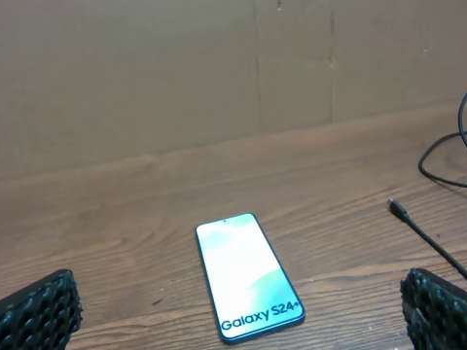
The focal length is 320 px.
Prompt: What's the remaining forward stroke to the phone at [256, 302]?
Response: around 5.2 inches

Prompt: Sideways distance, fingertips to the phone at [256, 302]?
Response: 0.9 inches right

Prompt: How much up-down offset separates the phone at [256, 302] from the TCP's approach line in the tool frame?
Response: 6.0 inches down

